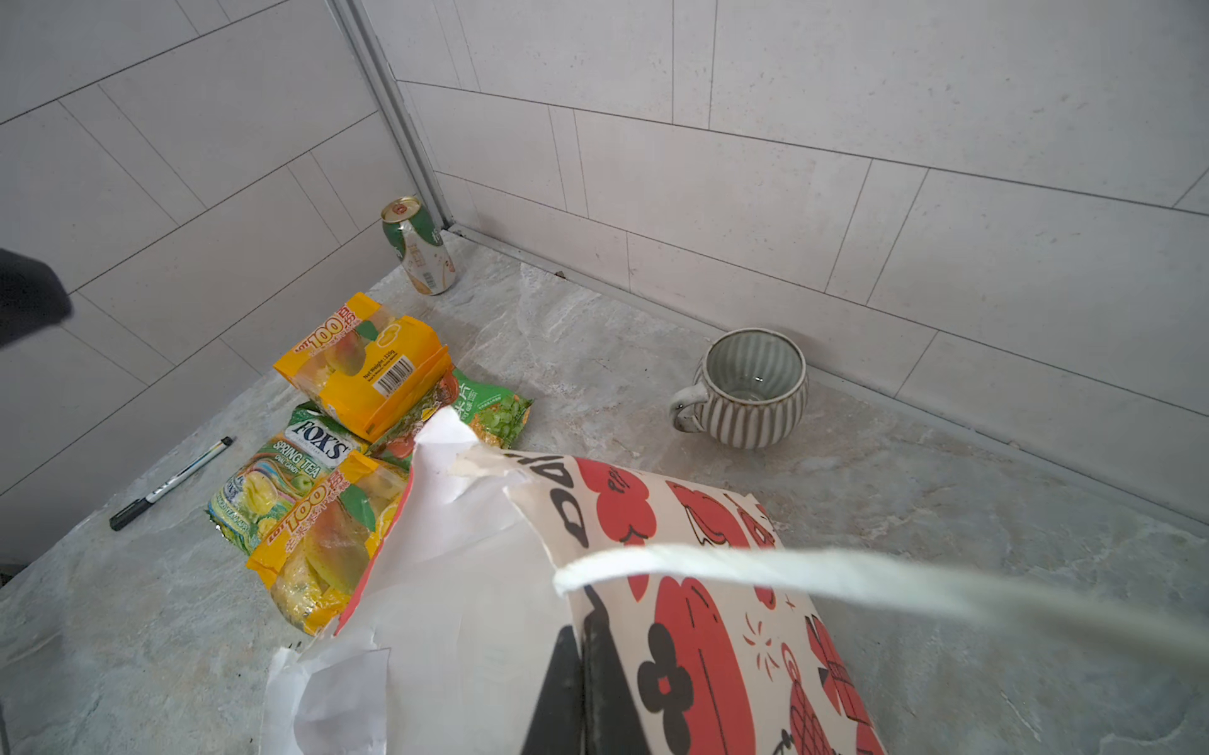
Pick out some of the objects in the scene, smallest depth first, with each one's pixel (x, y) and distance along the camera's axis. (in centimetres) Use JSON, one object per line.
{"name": "yellow snack packet", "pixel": [312, 564], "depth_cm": 36.1}
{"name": "striped ceramic mug", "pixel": [750, 390], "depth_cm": 43.9}
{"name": "green candy bag", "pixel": [284, 470], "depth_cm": 44.7}
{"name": "yellow snack packet", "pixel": [366, 367], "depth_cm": 46.5}
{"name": "green gold can", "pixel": [419, 245], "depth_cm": 56.5}

